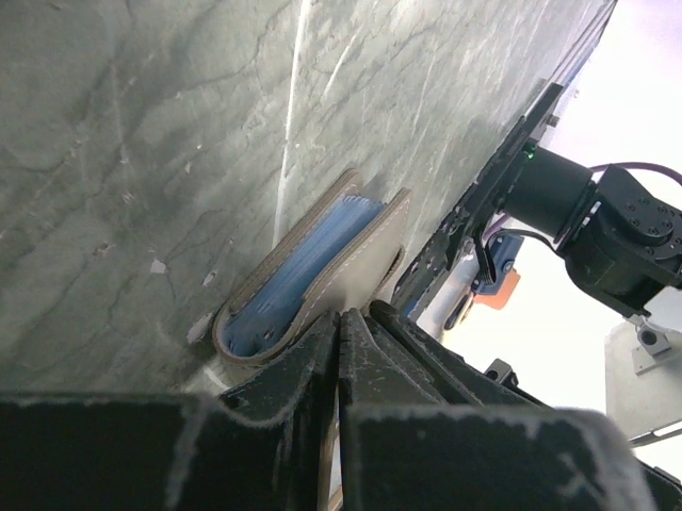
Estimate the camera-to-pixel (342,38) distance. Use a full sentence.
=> The depth of pixel (342,38) is 10.5 centimetres.
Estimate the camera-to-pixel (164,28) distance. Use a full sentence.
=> The depth of pixel (164,28) is 6.7 centimetres.
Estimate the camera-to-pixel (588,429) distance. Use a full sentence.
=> The depth of pixel (588,429) is 3.2 centimetres.
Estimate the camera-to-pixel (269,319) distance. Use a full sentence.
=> The depth of pixel (269,319) is 12.7 centimetres.
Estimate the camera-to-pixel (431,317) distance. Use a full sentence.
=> The depth of pixel (431,317) is 50.2 centimetres.
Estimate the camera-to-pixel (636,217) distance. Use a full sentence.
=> The depth of pixel (636,217) is 32.3 centimetres.
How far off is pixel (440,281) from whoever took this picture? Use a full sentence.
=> The range from the camera to pixel (440,281) is 38.7 centimetres.
